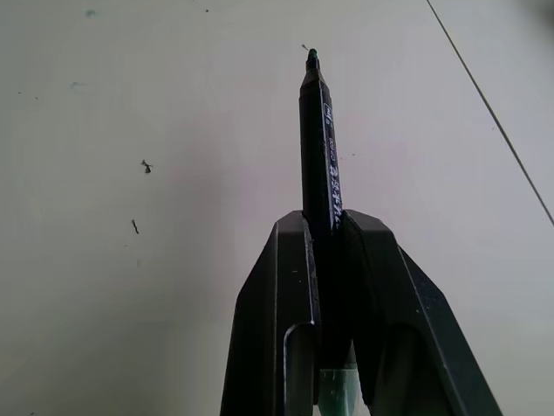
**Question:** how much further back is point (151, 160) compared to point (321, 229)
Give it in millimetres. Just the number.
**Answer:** 64

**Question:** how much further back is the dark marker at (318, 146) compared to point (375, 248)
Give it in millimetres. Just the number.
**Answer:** 24

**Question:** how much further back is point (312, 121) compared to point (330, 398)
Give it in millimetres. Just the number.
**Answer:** 23

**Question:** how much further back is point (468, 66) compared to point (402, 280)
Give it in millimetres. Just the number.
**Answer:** 162

